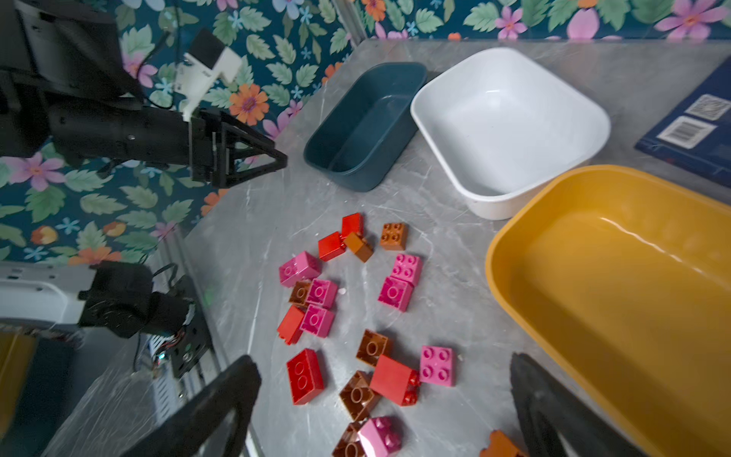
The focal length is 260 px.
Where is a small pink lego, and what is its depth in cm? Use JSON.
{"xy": [438, 364], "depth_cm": 26.0}
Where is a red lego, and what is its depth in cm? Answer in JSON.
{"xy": [303, 367], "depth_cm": 31.8}
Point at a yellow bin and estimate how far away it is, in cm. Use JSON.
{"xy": [610, 259], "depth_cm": 25.3}
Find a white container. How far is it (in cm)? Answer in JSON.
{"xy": [508, 126], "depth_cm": 38.4}
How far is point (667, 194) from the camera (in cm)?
20.8
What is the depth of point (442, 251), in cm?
33.7
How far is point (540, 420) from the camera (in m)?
0.08
